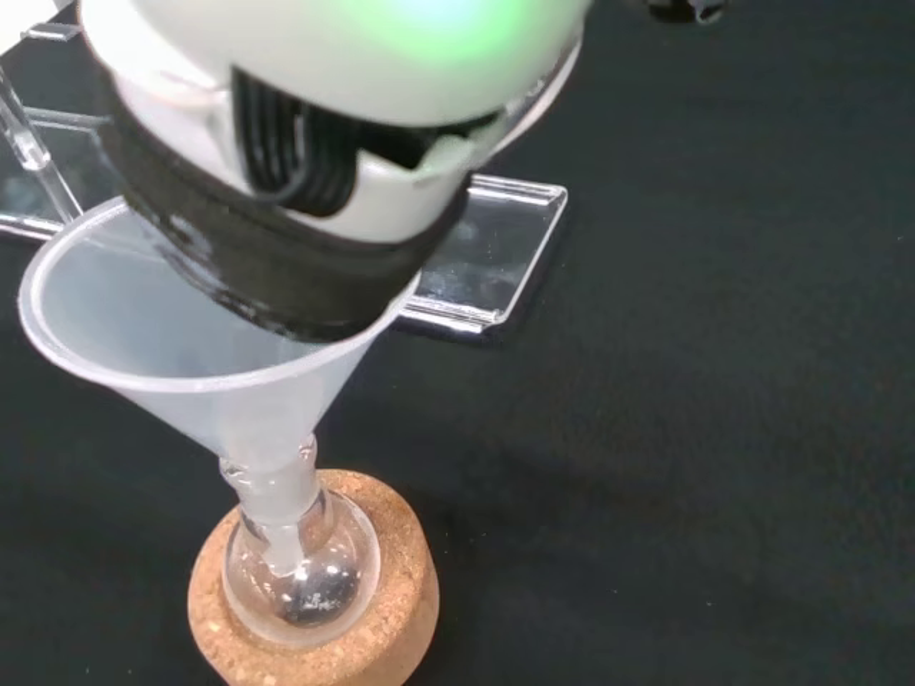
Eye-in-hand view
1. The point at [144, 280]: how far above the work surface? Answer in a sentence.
It's 13.4 centimetres up.
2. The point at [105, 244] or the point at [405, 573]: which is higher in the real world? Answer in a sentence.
It's the point at [105, 244].
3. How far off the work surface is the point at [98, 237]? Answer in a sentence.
It's 14.8 centimetres up.
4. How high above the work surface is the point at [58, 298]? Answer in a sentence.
It's 15.1 centimetres up.
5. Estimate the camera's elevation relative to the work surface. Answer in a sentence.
The camera is at 28.1 centimetres.
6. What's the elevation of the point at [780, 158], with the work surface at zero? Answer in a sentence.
It's 0.0 centimetres up.
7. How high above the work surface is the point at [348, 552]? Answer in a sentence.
Its height is 3.7 centimetres.
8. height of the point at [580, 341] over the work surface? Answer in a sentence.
Its height is 0.0 centimetres.
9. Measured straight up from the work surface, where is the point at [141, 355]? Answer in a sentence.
It's 12.6 centimetres up.
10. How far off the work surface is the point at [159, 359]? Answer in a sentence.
It's 12.1 centimetres up.
